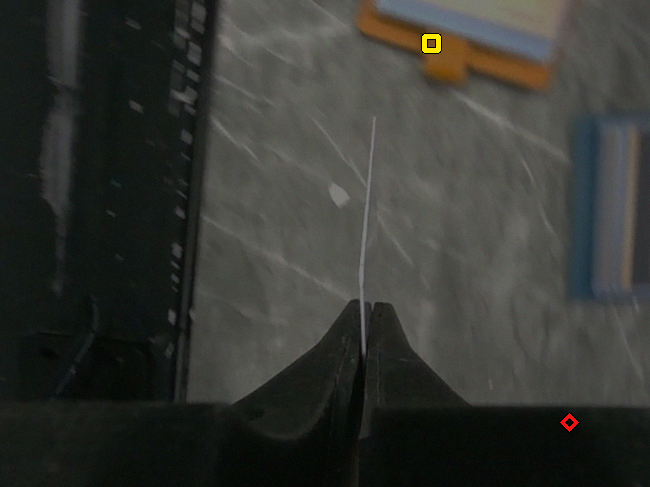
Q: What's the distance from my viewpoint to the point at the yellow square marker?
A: approximately 267 mm
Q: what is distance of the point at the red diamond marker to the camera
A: approximately 31 mm
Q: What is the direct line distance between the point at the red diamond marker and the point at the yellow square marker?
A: approximately 263 mm
